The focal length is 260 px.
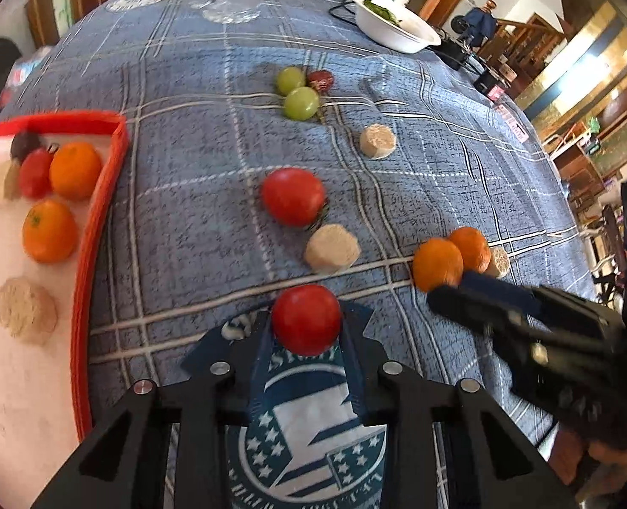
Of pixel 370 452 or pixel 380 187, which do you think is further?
pixel 380 187

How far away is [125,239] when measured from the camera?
0.12 meters

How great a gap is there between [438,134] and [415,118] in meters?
0.03

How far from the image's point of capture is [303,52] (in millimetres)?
180

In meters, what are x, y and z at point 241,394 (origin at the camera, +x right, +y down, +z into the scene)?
(-0.022, 0.043, 0.070)

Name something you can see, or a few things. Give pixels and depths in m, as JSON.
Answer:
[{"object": "red tray", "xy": [106, 193], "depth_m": 0.098}]

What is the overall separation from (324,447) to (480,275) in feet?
0.44

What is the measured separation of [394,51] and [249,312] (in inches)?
15.65

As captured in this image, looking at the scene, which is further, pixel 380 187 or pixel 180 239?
pixel 380 187

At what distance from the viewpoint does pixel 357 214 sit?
16.4 cm

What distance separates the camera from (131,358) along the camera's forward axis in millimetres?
98

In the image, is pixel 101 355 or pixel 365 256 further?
pixel 365 256

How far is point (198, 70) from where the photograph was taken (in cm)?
16.1

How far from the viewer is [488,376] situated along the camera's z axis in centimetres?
15.4

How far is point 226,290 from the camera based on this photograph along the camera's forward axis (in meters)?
0.12

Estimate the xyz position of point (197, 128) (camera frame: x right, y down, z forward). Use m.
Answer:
(-0.077, -0.085, 0.149)

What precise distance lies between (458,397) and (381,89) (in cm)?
26.5

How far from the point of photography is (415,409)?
59 millimetres
